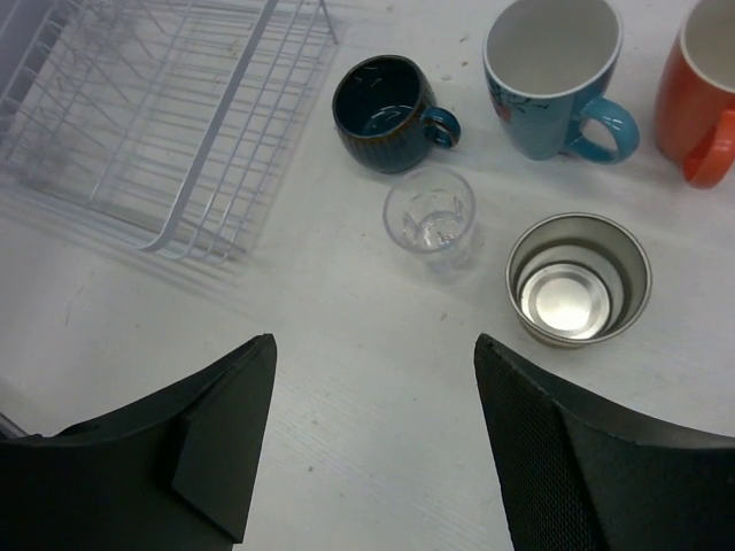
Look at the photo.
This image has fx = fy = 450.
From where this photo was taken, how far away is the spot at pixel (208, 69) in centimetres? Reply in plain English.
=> From the lens, the spot at pixel (208, 69) is about 49.8 centimeters away.
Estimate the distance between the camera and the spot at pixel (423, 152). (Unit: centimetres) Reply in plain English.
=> In camera coordinates, the spot at pixel (423, 152) has a depth of 37.7 centimeters.
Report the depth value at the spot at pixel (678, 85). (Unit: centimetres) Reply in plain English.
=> From the lens, the spot at pixel (678, 85) is about 26.3 centimeters away.
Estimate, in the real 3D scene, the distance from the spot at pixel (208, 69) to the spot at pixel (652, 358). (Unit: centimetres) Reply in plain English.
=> The actual distance between the spot at pixel (208, 69) and the spot at pixel (652, 358) is close to 51.2 centimeters.
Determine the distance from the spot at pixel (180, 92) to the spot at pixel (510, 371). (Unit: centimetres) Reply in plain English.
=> distance from the spot at pixel (180, 92) to the spot at pixel (510, 371) is roughly 52.1 centimeters
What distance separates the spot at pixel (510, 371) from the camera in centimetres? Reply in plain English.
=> Seen from the camera, the spot at pixel (510, 371) lies at a depth of 11.2 centimeters.
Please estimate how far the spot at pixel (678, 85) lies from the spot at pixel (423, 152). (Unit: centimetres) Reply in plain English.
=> The spot at pixel (678, 85) and the spot at pixel (423, 152) are 18.0 centimeters apart.
